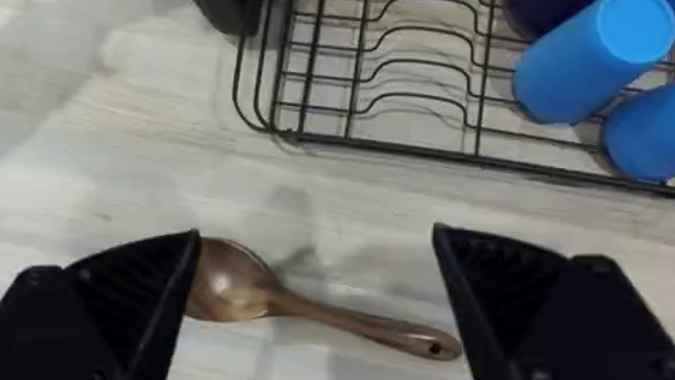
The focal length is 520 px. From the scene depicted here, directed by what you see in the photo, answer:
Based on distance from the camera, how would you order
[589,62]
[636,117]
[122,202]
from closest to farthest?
[589,62] → [636,117] → [122,202]

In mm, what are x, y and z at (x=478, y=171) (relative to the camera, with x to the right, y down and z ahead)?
(119, -16, 449)

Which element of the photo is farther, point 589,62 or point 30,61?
point 30,61

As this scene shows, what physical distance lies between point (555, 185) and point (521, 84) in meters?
0.093

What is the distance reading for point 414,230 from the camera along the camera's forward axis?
0.441 meters

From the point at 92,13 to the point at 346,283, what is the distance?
1.091ft

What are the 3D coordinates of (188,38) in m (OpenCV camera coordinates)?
(-0.134, -0.136, 0.459)

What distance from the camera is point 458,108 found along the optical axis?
1.495ft

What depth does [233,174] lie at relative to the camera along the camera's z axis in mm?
443

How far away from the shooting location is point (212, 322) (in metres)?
0.426

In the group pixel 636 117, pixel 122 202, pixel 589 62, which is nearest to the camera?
pixel 589 62

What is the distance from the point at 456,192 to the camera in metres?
0.446

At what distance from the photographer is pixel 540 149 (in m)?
0.452

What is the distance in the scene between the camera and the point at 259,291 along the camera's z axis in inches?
16.17

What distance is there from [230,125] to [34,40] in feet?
0.647

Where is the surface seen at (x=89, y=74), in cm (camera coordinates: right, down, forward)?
(-22.2, -10.4, 45.2)

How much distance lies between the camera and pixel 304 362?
0.425 m

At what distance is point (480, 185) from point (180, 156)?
26.0cm

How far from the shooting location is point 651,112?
1.260ft

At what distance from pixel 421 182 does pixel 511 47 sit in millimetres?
144

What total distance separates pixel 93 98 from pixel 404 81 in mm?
275

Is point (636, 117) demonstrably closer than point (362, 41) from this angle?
Yes
